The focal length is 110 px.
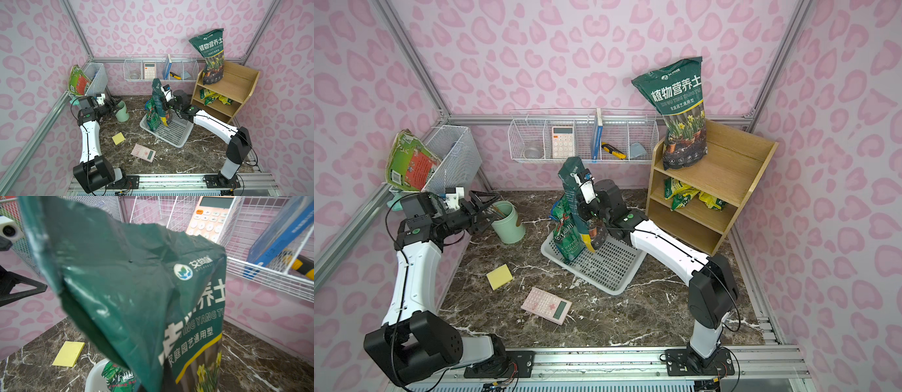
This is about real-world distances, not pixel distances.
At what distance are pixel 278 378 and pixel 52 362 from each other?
0.71m

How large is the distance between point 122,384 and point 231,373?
0.32 m

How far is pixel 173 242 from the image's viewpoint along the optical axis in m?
0.10

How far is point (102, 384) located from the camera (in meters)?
0.26

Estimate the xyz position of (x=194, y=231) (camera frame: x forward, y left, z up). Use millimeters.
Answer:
(279, -98, 151)

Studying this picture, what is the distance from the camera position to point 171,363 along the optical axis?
0.287ft

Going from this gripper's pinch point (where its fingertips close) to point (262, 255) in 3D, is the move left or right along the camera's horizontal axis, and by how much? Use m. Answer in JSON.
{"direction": "right", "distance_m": 0.180}

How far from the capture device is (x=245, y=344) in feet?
1.22

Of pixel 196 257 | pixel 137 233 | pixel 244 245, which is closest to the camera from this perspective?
pixel 137 233

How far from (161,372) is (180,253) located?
0.09 metres

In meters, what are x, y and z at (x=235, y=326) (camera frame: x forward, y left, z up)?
(0.418, -0.302, -0.113)

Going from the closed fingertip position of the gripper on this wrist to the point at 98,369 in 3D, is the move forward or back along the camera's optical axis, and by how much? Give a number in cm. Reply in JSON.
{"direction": "forward", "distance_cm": 17.2}

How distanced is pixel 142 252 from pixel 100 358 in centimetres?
42.7

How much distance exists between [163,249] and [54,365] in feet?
1.73

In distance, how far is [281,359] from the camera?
0.34 m

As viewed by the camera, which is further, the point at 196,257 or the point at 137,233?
the point at 196,257

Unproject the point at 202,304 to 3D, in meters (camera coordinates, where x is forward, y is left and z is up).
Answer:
(0.106, -0.045, -0.009)

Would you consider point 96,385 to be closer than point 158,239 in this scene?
No

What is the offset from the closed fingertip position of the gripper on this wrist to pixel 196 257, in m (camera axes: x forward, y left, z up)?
(0.009, -0.038, 0.083)

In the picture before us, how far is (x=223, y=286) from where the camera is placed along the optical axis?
0.12 m

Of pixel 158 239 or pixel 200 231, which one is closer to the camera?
pixel 158 239

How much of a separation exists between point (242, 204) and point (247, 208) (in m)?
0.02

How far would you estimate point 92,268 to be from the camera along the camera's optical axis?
51 mm

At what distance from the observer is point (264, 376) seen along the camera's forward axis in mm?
314

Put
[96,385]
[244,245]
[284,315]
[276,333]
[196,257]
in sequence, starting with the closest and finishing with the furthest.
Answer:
[196,257], [96,385], [244,245], [284,315], [276,333]

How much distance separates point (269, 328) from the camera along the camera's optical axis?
0.39 m

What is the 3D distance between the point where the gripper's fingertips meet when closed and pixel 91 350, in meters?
0.41
